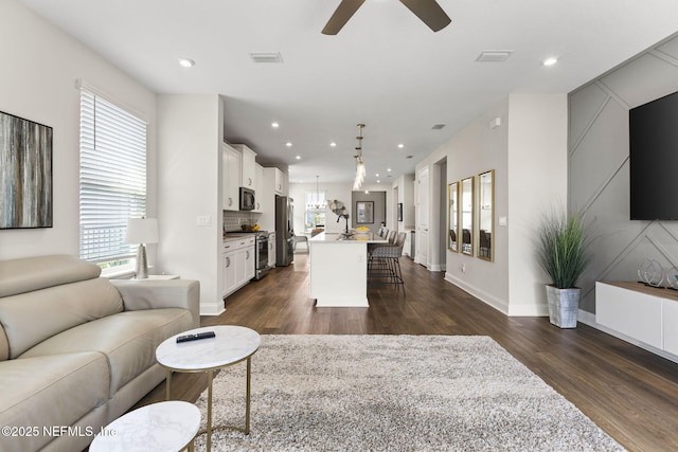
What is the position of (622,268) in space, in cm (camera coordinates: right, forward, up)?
(283, 306, -42)

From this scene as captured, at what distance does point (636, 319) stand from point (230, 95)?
4.60m

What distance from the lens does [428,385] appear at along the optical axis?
6.90 feet

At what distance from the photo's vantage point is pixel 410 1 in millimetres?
1765

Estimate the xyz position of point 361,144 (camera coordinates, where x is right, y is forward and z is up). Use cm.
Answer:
(45, 613, 163)

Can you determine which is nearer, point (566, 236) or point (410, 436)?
point (410, 436)

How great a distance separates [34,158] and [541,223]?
495cm

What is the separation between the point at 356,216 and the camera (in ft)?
40.9

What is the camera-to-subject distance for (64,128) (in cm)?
253

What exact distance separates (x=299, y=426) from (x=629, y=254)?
342cm

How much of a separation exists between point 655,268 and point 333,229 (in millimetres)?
9877

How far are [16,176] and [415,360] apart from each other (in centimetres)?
322

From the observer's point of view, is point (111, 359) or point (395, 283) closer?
point (111, 359)

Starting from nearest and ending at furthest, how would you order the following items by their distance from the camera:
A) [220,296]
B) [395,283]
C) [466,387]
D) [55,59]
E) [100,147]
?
[466,387] → [55,59] → [100,147] → [220,296] → [395,283]

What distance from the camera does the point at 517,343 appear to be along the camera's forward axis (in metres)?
2.90

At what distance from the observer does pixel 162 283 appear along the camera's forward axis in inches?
99.0

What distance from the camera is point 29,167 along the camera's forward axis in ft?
7.27

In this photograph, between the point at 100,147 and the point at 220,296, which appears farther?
the point at 220,296

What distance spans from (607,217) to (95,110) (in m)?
5.21

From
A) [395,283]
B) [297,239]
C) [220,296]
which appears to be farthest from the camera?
[297,239]

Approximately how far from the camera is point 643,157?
282cm

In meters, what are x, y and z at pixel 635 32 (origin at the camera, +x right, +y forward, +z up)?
(2.39, 2.48, 1.56)

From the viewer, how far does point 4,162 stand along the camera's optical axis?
6.73 ft
